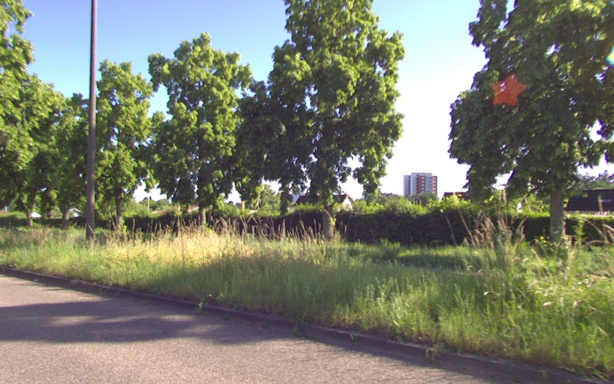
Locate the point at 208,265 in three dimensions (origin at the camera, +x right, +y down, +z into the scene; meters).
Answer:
(-1.89, 1.36, 8.92)

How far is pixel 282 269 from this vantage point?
8.55 meters

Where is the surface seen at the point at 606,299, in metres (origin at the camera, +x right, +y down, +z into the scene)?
(3.03, 1.06, 4.85)

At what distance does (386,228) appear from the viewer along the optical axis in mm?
27901

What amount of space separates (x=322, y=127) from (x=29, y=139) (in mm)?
14328

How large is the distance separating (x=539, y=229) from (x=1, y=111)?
24.8 meters

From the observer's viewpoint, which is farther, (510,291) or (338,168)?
(338,168)

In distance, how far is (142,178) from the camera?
4452cm

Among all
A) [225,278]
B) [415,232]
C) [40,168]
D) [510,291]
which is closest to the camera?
[510,291]

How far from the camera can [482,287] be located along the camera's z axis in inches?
227

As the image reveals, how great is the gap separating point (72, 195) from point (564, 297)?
170ft

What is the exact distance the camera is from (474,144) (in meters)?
19.8

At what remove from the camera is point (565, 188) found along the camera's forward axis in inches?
741

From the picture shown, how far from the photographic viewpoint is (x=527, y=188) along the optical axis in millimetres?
17792

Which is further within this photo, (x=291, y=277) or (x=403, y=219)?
(x=403, y=219)

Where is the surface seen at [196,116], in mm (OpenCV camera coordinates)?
(-7195, -4788, 30739)

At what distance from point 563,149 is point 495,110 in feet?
11.5

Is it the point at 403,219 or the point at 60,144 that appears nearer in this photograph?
the point at 403,219

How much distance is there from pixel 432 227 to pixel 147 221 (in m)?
28.8

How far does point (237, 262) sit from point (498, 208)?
776 inches

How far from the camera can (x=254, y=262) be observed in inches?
353

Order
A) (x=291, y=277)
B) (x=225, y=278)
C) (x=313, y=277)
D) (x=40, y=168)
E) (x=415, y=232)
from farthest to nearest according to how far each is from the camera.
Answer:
1. (x=415, y=232)
2. (x=40, y=168)
3. (x=225, y=278)
4. (x=291, y=277)
5. (x=313, y=277)

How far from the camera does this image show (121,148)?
131 ft
